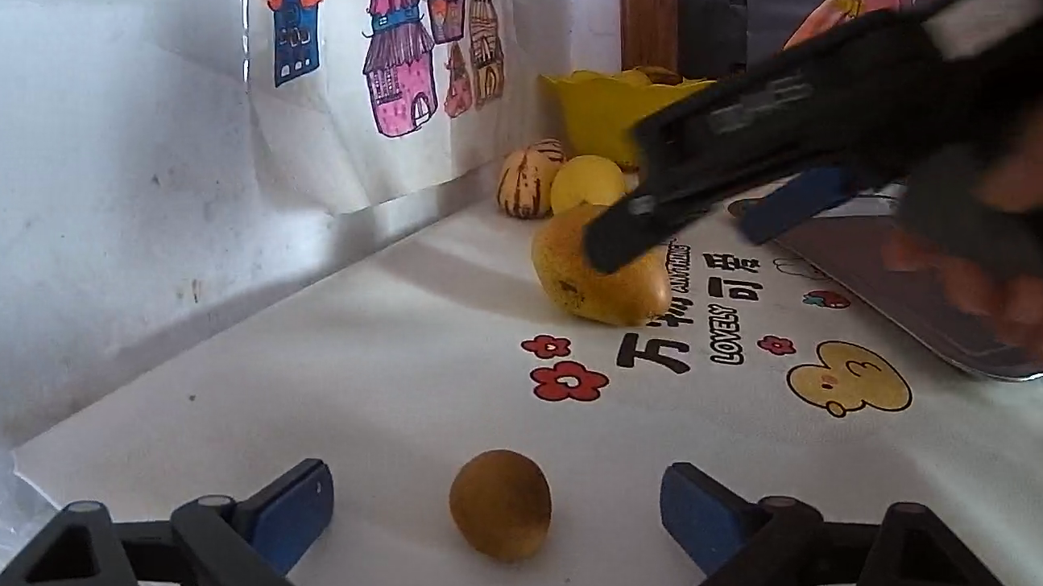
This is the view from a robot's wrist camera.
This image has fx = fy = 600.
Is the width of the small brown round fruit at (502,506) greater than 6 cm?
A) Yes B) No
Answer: B)
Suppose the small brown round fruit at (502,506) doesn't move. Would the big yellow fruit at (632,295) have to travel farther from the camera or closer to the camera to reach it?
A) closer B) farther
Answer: A)
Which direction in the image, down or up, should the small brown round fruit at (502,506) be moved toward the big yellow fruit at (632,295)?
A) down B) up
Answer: B)
